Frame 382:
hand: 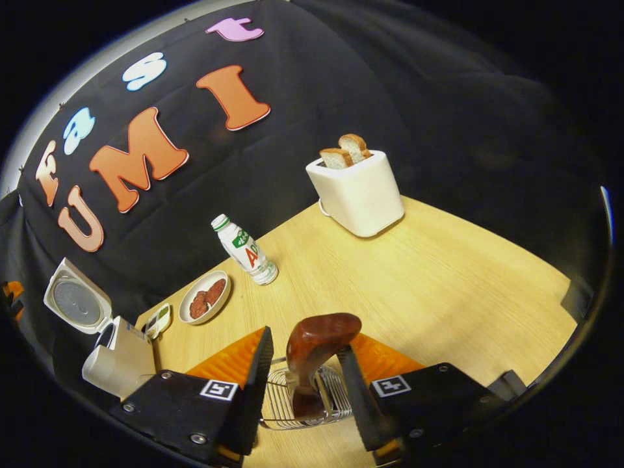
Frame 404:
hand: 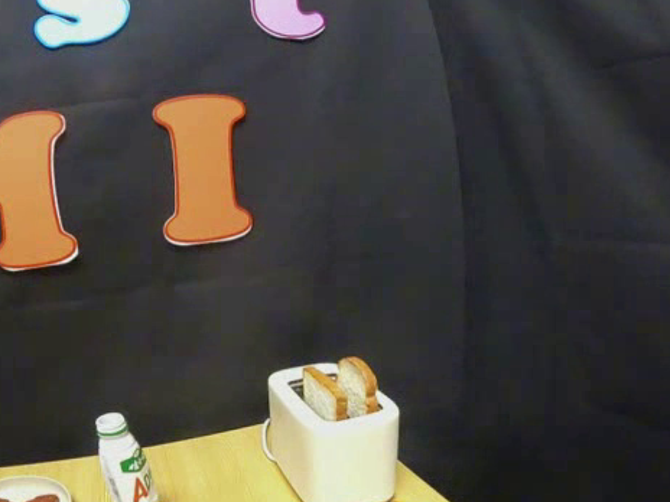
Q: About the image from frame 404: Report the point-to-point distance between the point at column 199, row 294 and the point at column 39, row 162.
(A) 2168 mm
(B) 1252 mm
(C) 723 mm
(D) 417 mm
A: (D)
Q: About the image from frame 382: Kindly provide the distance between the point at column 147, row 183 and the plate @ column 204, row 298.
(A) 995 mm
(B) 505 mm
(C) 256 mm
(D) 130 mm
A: (B)
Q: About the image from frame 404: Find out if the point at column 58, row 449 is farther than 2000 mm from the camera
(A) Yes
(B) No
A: (B)
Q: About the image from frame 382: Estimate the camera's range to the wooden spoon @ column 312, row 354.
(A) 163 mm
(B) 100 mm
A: (B)
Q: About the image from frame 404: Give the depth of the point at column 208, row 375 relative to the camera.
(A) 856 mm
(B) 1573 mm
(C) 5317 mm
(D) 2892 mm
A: (A)
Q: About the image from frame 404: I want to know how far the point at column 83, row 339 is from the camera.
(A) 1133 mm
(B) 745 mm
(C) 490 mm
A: (B)
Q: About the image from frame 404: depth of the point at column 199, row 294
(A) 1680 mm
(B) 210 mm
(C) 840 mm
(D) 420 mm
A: (C)
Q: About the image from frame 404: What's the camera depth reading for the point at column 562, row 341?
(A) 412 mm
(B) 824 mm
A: (B)
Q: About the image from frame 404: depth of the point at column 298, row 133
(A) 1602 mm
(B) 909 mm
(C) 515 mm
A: (B)
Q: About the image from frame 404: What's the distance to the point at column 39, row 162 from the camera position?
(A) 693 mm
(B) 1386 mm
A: (A)
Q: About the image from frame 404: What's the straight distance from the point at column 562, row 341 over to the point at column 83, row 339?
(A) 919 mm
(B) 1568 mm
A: (A)
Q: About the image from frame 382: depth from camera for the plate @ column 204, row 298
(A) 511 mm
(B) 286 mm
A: (A)
